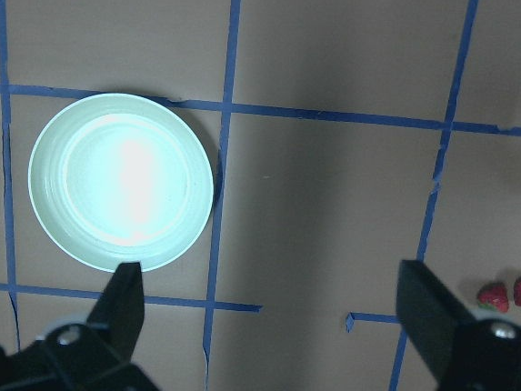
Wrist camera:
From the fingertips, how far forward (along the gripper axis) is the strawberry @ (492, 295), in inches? 12.1 in
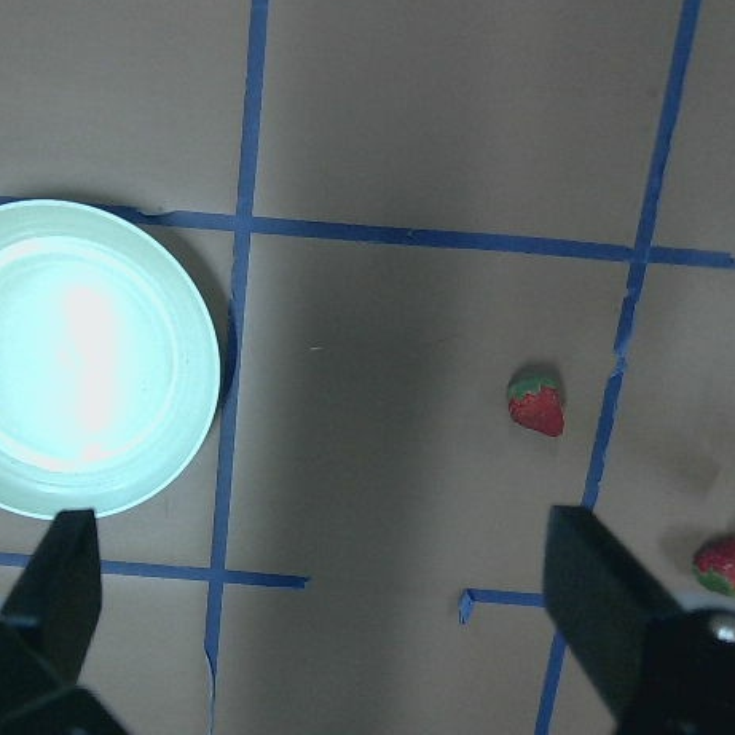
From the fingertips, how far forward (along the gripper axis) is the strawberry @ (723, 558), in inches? 11.7 in
